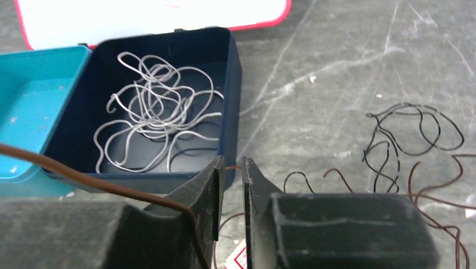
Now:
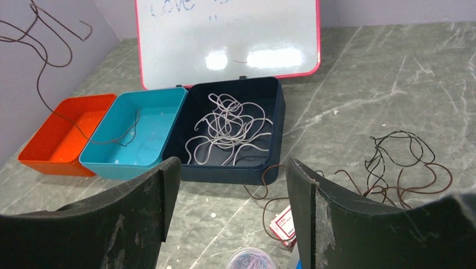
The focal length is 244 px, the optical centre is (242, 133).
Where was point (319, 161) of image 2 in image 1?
[295, 152]
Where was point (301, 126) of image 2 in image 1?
[266, 100]
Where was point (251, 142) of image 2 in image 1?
[193, 127]
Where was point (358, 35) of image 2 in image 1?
out of view
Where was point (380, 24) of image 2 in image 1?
out of view
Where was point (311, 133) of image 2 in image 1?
[281, 110]
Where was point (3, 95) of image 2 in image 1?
out of view
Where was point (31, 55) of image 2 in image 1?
out of view
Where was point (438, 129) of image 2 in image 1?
[451, 100]
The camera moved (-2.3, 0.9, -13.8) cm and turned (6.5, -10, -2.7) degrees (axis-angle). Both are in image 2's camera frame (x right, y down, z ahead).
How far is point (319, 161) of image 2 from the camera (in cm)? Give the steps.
In image 1: (295, 152)
Lens distortion: small
With the camera's turn undone = (295, 152) rotated by (-6.5, 10, 2.7) degrees = (341, 186)
Disparity in y = 186 - 161 = 25 px
Pixels from centre = 186 - 133 = 53 px
Depth = (focal length × move down - pixels from centre × move ahead) / disparity = (244 × 0.9 - 53 × (-13.8)) / 25 = (219.6 - (-731.4)) / 25 = 951 / 25 = 38.0 cm
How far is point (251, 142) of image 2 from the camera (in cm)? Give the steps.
In image 1: (193, 127)
Lens distortion: small
With the camera's turn undone = (193, 127) rotated by (-6.5, 10, 2.7) degrees = (236, 153)
Disparity in x = 236 - 251 = -15 px
Pixels from centre = 236 - 242 = -6 px
Depth = (focal length × move right - pixels from centre × move ahead) / disparity = (244 × (-2.3) - (-6) × (-13.8)) / (-15) = (-561.2 - 82.8) / (-15) = -644 / (-15) = 42.9 cm
